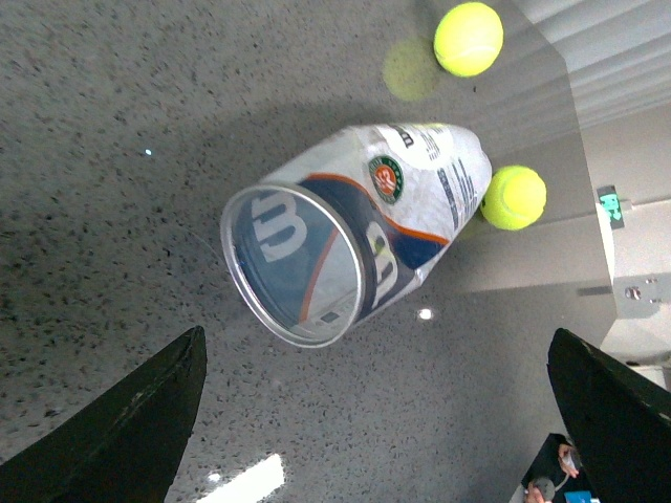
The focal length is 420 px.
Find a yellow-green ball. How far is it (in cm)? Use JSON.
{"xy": [469, 34], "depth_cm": 39.5}
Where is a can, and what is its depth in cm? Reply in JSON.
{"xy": [343, 231], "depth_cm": 16.1}
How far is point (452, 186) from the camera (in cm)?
25.0
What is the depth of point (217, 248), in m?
0.20
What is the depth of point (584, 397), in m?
0.09
